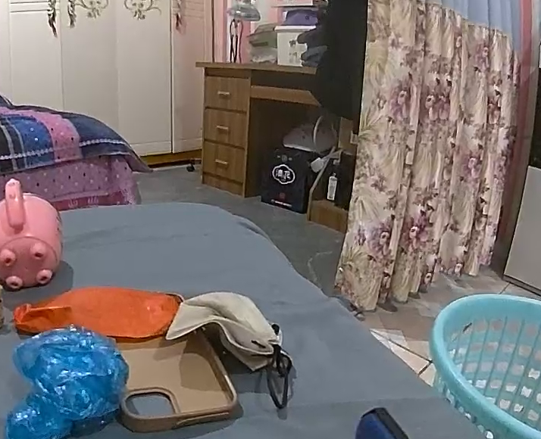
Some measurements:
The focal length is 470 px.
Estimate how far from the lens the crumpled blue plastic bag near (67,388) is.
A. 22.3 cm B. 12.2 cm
A
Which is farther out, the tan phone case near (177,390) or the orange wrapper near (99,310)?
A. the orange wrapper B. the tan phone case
A
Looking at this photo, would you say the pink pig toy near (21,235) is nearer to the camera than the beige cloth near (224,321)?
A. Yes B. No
B
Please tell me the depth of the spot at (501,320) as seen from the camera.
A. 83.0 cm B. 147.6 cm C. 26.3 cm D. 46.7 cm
D
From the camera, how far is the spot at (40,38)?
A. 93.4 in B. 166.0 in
A
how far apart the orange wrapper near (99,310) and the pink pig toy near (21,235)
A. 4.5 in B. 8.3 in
A
